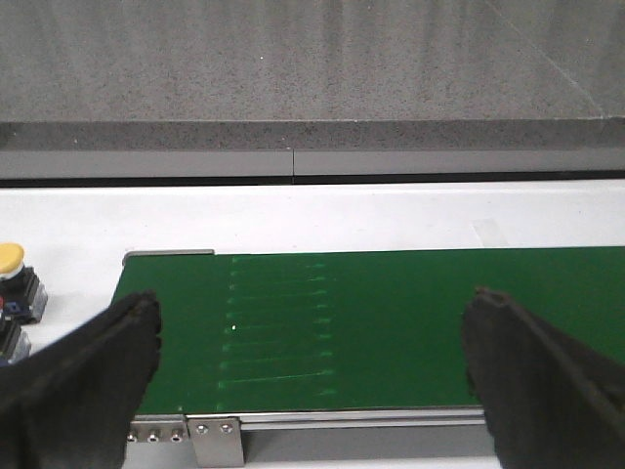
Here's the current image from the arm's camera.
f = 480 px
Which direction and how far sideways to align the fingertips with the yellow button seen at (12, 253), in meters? Left: 0.255 meters
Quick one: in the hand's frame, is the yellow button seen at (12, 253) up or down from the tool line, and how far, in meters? Down: 0.106 meters
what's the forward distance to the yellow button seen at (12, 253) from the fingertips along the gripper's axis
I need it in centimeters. 28.6 centimeters
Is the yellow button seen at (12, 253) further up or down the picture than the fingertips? Up
